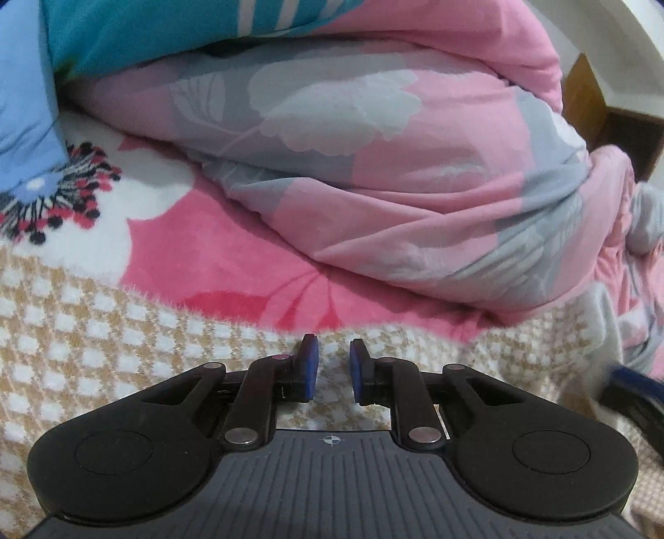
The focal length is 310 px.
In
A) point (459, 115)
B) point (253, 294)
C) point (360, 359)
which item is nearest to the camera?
point (360, 359)

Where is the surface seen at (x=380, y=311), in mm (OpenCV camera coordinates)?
(32, 27, 216)

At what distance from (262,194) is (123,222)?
94 millimetres

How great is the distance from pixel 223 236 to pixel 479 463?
18.2cm

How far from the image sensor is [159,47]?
0.455 feet

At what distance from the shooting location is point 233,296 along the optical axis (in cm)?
15.6

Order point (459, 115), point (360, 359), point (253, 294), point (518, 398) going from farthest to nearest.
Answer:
point (459, 115)
point (253, 294)
point (360, 359)
point (518, 398)

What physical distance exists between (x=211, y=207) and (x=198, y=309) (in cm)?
9.1

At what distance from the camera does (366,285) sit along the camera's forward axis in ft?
0.750

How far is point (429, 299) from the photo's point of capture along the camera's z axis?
0.254 metres

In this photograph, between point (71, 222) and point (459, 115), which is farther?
point (459, 115)

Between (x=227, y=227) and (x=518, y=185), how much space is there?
22.3 cm

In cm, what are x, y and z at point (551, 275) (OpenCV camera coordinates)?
(20.7, 0.3, 24.6)

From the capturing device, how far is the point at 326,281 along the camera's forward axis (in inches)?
8.32

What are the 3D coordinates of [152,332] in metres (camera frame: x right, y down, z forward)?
(-0.068, 0.022, 0.101)

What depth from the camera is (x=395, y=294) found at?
23.8 centimetres

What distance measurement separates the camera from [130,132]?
0.638ft

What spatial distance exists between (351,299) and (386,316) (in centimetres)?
2.9

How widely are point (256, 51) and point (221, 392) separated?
20.7cm

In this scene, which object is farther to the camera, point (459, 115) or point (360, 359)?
point (459, 115)

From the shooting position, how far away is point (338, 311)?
0.194 metres

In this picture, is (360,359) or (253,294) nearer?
(360,359)

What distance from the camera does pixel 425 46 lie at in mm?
183
